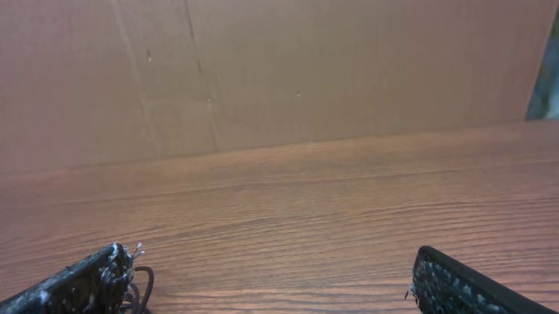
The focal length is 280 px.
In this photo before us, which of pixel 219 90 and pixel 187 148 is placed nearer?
pixel 219 90

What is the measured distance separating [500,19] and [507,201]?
36.4cm

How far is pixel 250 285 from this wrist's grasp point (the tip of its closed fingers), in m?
0.243

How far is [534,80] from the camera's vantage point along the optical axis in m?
0.567

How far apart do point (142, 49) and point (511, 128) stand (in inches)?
30.34

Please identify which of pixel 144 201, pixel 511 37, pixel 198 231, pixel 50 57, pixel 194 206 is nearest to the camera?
pixel 198 231

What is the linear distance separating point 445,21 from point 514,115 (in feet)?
0.858

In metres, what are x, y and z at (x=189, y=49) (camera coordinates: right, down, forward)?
(-0.176, -0.214, 0.568)

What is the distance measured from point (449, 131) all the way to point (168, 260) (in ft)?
1.944

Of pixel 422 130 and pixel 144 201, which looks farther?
pixel 422 130

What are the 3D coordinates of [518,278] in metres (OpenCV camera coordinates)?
(0.237, 0.121, 0.276)

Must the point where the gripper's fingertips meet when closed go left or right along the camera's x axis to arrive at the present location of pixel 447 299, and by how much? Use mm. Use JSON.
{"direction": "right", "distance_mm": 47}

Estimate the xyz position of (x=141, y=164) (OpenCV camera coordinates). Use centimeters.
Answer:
(-31.4, 2.0, 65.2)

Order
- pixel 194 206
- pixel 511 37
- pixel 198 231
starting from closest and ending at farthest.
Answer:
pixel 198 231 → pixel 194 206 → pixel 511 37

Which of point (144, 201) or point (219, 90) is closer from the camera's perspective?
point (144, 201)

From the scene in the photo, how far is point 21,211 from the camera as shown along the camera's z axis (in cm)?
52.4

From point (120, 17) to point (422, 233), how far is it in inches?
25.12

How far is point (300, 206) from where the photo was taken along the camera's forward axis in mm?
430

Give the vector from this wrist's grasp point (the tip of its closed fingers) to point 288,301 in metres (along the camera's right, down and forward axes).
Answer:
(0.012, 0.113, 0.192)

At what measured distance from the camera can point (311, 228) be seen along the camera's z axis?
0.382 metres

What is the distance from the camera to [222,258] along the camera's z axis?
35.3cm

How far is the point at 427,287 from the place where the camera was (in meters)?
0.087

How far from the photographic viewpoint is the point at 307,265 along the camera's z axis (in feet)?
1.067

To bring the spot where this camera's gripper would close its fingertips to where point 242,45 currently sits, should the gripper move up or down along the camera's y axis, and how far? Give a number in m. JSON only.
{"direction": "up", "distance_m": 0.254}

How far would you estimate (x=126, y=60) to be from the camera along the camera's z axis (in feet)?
1.905

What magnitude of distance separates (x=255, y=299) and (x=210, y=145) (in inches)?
16.58

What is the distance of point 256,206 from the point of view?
44.5 cm
